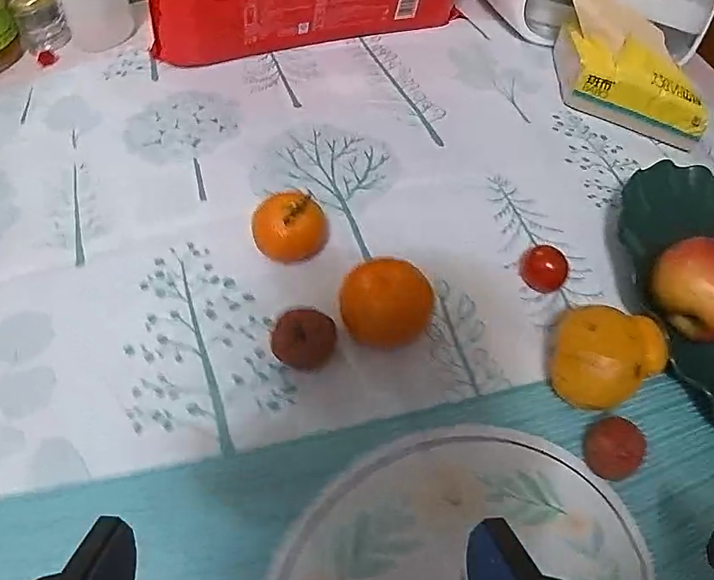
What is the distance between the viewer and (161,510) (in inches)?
8.36

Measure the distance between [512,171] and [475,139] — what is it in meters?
0.038

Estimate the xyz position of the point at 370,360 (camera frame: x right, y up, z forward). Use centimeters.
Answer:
(0.7, -3.6, 26.6)

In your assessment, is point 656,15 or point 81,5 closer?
point 81,5

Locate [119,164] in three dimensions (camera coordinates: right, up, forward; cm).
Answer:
(-15.9, 9.3, 33.3)

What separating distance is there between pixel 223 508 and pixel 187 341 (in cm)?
8.9

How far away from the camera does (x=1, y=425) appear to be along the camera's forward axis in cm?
22.3

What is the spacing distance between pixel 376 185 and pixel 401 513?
0.664 ft

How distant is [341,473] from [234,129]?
0.817ft

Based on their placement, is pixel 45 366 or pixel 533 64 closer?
pixel 45 366

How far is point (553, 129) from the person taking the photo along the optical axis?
40.0 centimetres

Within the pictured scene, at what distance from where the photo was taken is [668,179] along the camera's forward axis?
35.7cm

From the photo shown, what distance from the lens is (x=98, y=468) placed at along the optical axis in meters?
0.219

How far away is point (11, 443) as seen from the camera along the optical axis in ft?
0.720

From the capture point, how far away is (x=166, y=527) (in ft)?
0.683

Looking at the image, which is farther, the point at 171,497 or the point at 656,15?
the point at 656,15

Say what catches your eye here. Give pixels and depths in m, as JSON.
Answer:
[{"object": "tangerine", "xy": [290, 226], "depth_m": 0.273}, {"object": "yellow tissue box", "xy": [633, 82], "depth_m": 0.385}]

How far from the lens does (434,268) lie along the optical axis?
30.4 cm
